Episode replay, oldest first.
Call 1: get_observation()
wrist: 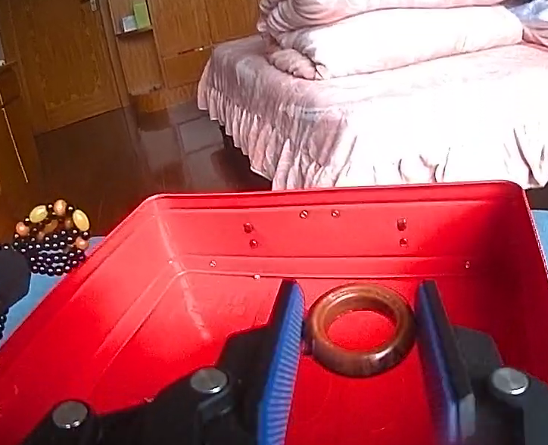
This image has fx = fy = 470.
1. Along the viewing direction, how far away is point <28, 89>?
about 3.439 meters
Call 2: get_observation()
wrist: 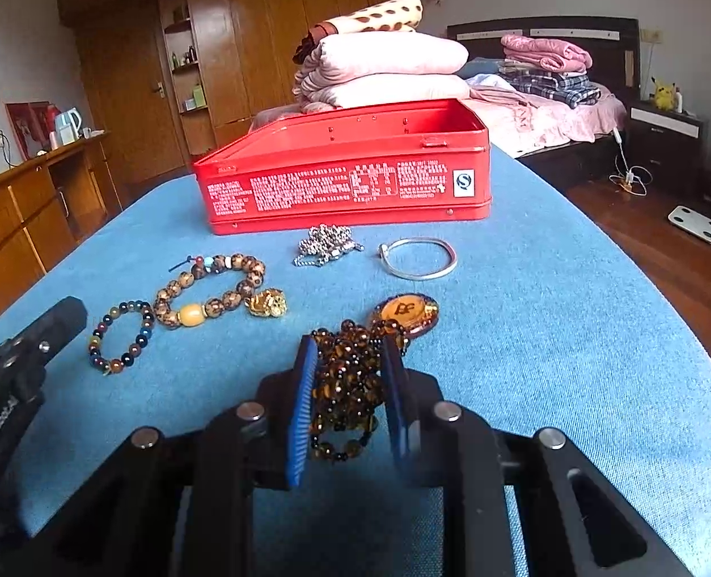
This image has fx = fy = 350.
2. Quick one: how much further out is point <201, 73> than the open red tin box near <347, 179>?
about 2.392 meters
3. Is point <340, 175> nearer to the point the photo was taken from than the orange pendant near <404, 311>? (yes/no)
no
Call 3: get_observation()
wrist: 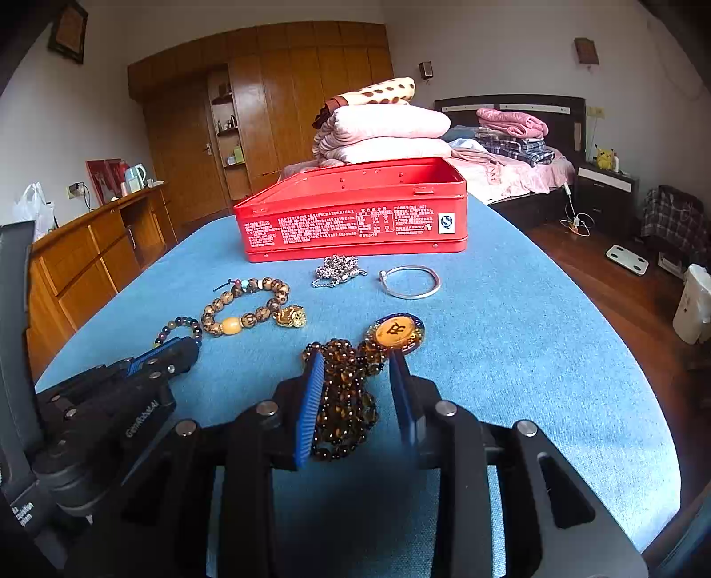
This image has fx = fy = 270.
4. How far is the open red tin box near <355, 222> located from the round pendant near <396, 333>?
about 0.134 meters
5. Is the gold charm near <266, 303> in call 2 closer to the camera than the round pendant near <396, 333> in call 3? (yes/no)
no
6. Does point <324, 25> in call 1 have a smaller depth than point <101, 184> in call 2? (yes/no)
yes
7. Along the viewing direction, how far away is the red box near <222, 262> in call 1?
about 0.335 meters
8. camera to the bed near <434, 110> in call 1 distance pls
about 0.859 meters
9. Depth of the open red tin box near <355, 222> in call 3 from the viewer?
about 0.253 meters
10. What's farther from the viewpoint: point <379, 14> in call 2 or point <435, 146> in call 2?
point <379, 14> in call 2
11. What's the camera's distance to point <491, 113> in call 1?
about 0.876 meters
